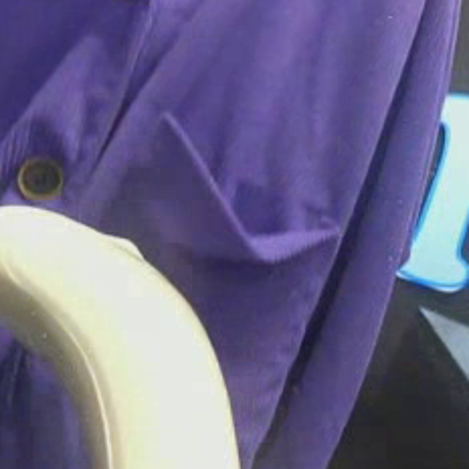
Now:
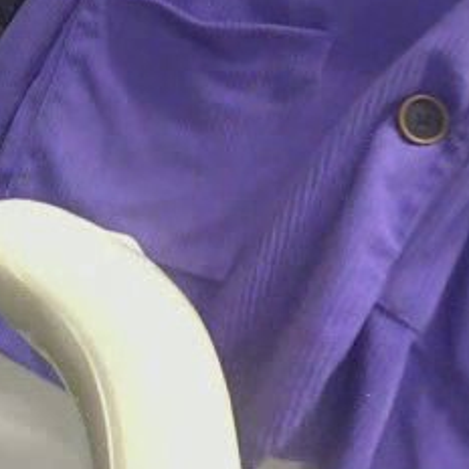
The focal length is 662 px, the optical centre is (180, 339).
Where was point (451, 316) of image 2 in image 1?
hidden
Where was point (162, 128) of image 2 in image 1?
out of view
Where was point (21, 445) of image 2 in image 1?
out of view
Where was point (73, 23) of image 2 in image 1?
out of view
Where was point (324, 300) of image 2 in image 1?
out of view
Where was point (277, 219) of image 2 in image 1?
out of view
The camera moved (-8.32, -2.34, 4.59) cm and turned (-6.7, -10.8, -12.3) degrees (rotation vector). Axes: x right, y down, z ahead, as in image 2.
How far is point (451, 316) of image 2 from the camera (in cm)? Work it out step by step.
In image 1: hidden, so can't triangulate
Depth ≈ 26.5 cm
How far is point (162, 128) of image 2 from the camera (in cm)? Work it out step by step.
In image 1: out of view, so can't triangulate
Depth ≈ 28.3 cm
